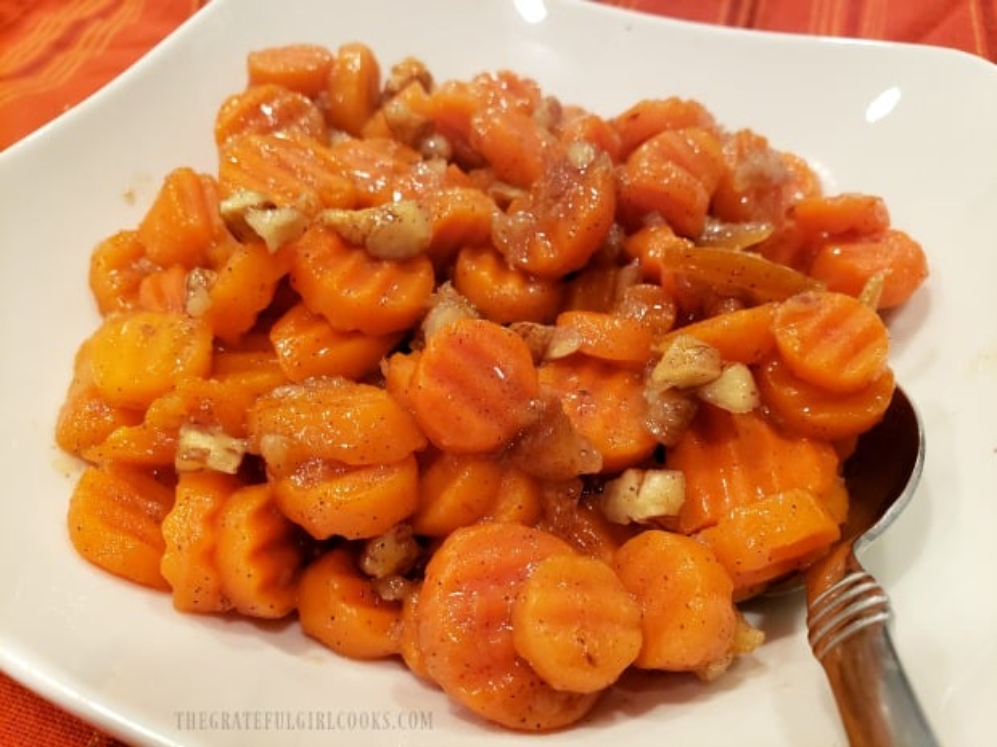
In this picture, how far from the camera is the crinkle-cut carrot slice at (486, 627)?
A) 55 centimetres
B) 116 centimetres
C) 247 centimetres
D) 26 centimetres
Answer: D) 26 centimetres
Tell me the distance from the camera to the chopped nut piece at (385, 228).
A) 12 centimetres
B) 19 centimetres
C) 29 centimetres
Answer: C) 29 centimetres
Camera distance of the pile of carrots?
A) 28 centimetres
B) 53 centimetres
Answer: A) 28 centimetres
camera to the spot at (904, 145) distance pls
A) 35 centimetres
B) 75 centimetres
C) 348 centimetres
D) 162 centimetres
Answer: A) 35 centimetres
